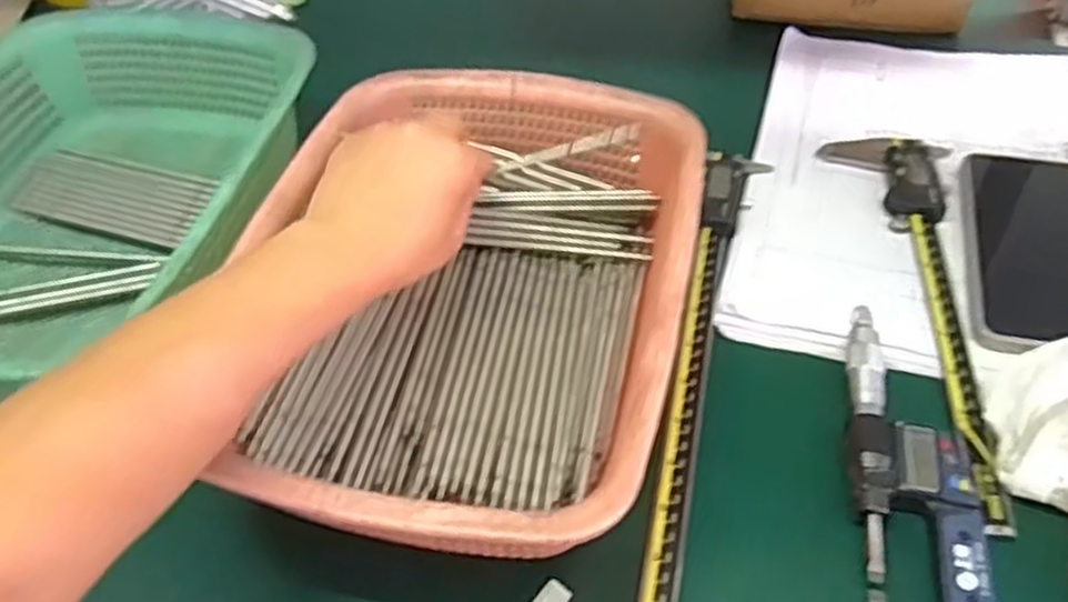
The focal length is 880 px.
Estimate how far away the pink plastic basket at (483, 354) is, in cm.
46.1
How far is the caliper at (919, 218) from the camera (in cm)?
50.0
